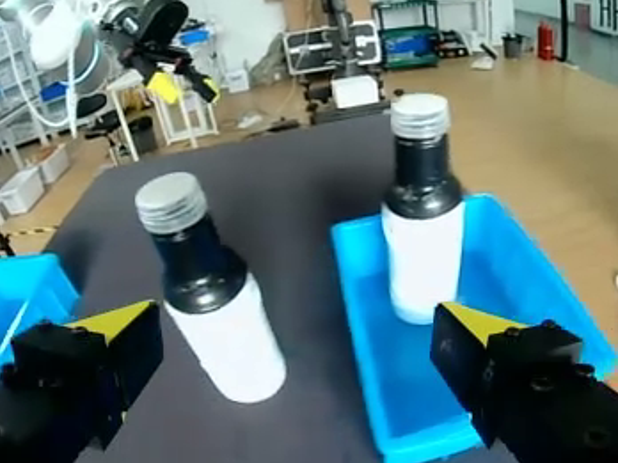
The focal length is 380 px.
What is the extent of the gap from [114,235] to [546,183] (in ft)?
6.346

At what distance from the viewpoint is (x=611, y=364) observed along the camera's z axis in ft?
0.581

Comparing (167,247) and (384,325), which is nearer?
(167,247)

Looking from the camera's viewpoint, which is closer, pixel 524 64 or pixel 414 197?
pixel 414 197

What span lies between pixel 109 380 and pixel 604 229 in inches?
73.53

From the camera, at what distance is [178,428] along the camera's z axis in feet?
0.923

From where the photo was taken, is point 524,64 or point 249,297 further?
point 524,64

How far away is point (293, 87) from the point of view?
11.564 feet

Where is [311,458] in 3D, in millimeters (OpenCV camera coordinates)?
(1, 176, 251)

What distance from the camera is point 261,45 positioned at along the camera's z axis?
3.853 m

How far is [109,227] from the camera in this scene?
1.815 ft

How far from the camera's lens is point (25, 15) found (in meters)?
0.520

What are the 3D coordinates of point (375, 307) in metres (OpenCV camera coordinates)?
(0.064, 0.075, 0.358)

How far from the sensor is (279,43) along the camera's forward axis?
12.390 feet

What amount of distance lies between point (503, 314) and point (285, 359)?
0.205 m

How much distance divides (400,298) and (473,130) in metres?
2.315

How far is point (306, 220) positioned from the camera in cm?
49.9

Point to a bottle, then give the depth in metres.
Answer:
(212, 323), 0.234 metres
